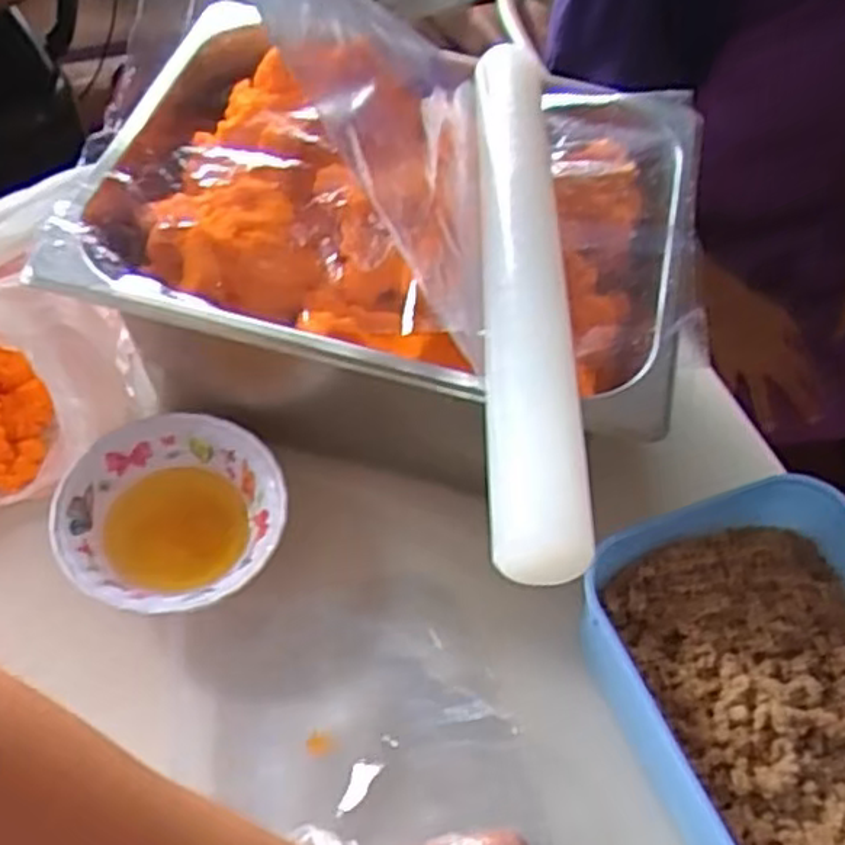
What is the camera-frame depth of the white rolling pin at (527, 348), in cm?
43.6
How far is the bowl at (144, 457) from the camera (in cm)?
49.9
